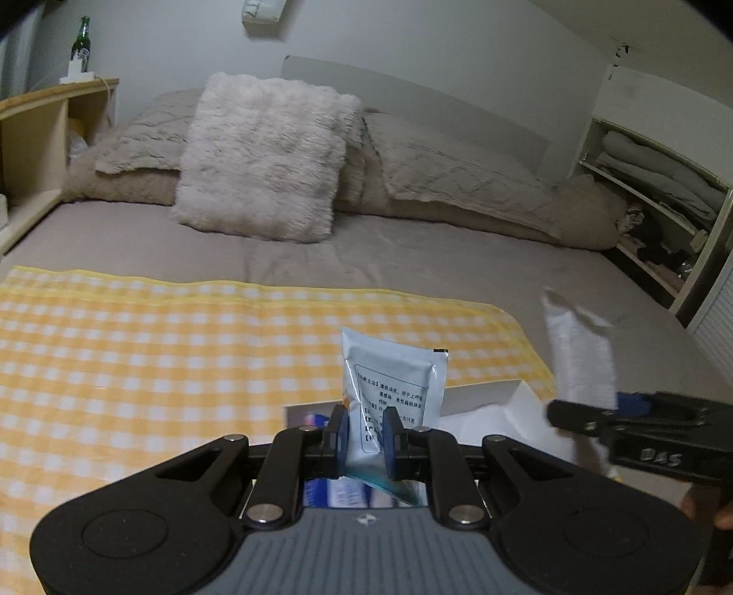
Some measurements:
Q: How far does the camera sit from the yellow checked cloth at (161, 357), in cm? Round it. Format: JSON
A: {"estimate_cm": 37}
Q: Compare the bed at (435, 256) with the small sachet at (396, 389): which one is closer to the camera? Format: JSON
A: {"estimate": "small sachet"}
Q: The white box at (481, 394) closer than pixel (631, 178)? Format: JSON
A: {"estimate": true}
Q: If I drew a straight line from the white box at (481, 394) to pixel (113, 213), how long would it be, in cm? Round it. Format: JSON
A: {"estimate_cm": 83}
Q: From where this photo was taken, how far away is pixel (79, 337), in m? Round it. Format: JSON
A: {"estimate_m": 0.34}
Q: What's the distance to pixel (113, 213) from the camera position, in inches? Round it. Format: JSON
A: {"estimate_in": 23}
